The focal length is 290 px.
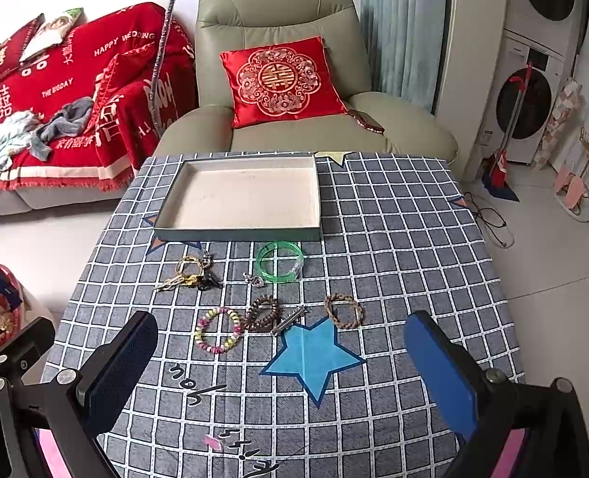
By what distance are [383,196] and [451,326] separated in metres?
0.285

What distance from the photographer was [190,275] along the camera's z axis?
44.4 cm

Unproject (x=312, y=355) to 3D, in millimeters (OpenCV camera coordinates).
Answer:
(25, 154, 364)

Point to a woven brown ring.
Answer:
[345,310]

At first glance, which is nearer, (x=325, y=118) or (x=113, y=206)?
(x=325, y=118)

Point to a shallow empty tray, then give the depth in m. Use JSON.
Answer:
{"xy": [240, 234], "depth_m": 0.474}

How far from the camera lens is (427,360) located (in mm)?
92

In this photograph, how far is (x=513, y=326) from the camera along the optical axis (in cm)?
35.8

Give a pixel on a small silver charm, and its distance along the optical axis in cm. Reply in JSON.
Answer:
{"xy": [255, 280], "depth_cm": 43.9}

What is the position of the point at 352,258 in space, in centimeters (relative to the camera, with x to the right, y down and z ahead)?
(9.3, 3.1, 46.3)

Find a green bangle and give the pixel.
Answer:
[279,262]

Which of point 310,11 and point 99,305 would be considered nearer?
point 99,305

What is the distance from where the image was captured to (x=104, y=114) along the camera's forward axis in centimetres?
83.9

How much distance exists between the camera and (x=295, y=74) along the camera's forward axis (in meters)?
0.955

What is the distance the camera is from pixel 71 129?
0.987 m

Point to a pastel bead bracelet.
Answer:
(219, 329)

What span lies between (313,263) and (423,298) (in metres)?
0.183

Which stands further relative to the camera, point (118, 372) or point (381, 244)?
point (381, 244)

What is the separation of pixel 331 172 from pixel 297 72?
0.593 meters

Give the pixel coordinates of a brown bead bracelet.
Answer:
[262, 313]

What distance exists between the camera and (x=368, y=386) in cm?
33.2

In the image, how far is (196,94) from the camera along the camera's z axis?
138.6 cm

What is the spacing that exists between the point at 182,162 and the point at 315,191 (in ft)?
0.976
